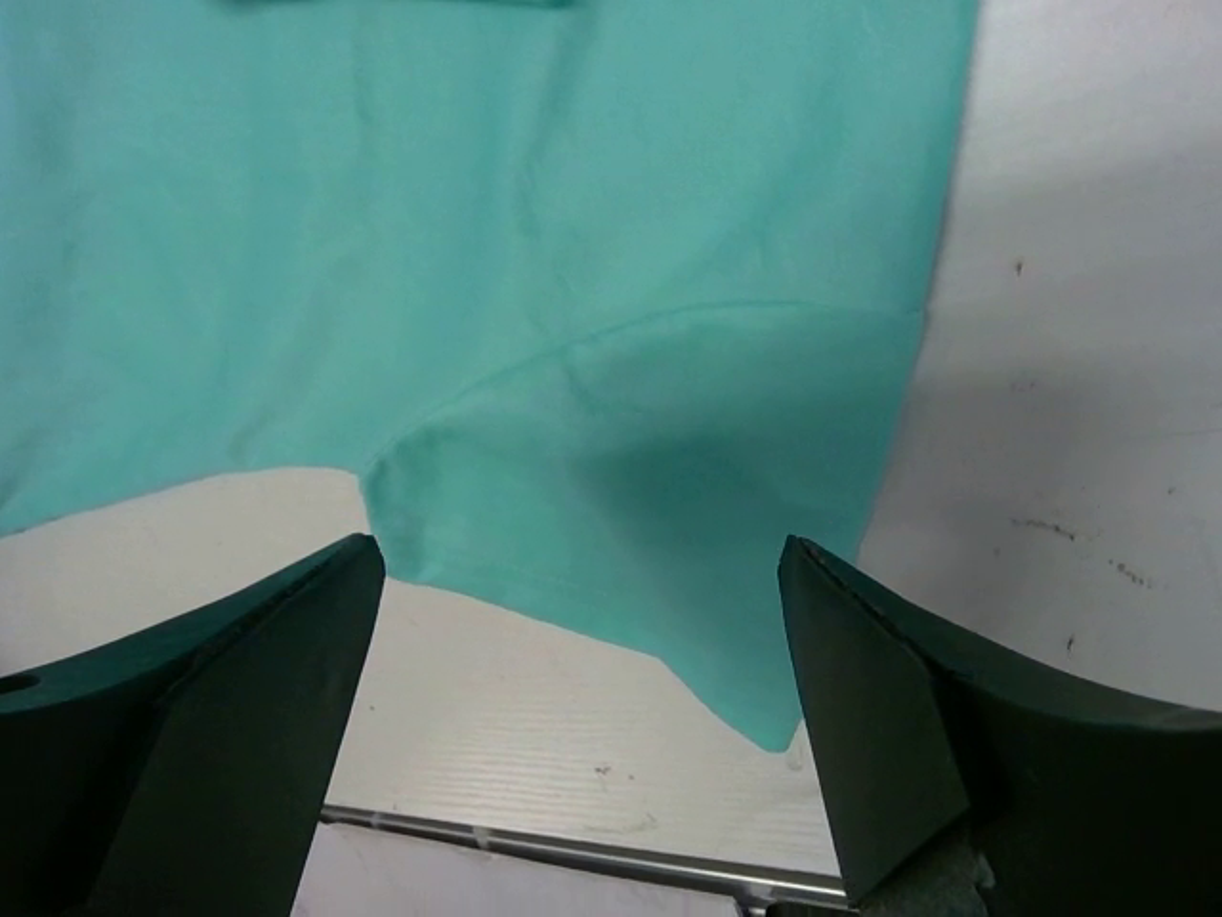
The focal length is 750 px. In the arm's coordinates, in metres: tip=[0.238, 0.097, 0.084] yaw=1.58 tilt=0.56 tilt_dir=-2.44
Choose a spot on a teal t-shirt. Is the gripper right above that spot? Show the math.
Teal t-shirt: at (575, 230)
Spot straight below the gripper: (687, 421)
Offset right in the image ≈ -0.033 m
Offset up in the image ≈ 0.050 m
Image right, in the arm's axes = (cos(yaw), sin(yaw)) = (cos(1.58), sin(1.58)) = (-0.009, 1.000)
Image up, in the arm's axes = (-sin(yaw), cos(yaw)) = (-1.000, -0.009)
Move = offset right × image right + offset up × image up = -0.033 × (-0.009, 1.000) + 0.050 × (-1.000, -0.009) = (-0.050, -0.033) m
New position = tip + move = (0.238, 0.097) + (-0.050, -0.033) = (0.188, 0.064) m
Length of the move = √((-0.050)² + (-0.033)²) = 0.060 m
Lined up (within 0.02 m)? 0.060 ≥ 0.02, so no
